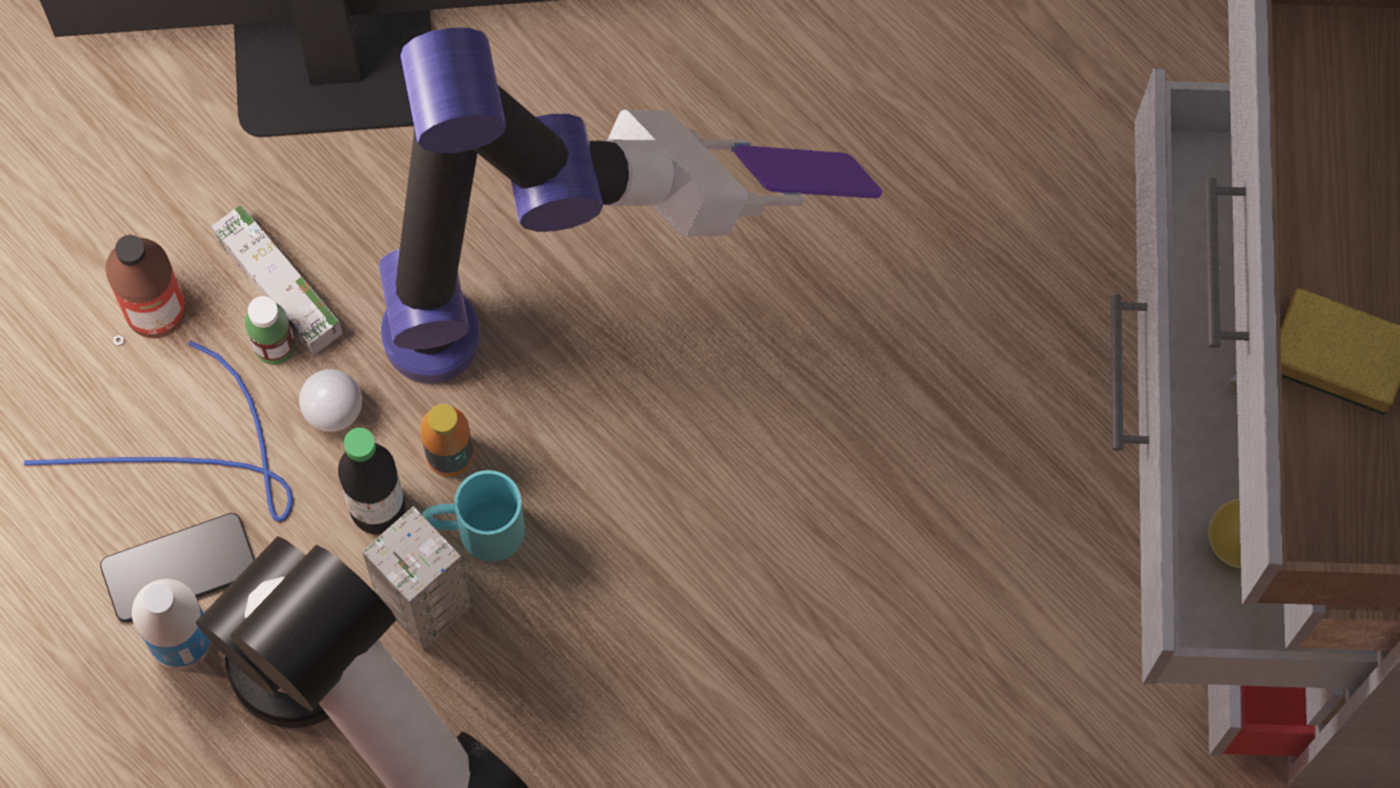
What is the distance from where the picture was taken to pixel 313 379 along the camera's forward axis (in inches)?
138.77

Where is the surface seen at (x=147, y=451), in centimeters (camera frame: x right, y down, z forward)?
(-59.4, 6.2, 355.8)

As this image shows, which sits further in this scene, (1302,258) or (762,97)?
(762,97)

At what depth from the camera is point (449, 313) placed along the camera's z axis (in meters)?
3.436

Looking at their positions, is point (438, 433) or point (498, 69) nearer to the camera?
point (438, 433)

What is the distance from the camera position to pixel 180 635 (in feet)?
11.061

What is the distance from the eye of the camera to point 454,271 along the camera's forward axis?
11.035 feet

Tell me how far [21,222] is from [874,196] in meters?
0.956

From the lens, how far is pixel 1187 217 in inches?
130.34

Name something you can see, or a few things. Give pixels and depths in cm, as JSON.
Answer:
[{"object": "bottle", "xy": [170, 624], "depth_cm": 335.8}, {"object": "mug", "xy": [485, 516], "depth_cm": 353.5}]

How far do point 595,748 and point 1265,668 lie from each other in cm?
74.4

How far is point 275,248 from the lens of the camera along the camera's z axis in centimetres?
359.0

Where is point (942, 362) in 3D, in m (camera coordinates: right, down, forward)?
(0.264, -0.034, 3.601)

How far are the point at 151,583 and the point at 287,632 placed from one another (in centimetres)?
33.7

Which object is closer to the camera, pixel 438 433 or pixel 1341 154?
pixel 1341 154

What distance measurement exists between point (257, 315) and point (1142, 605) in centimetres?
98.6

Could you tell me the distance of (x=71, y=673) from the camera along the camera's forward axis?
348.0 cm

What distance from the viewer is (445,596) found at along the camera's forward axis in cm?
339.5
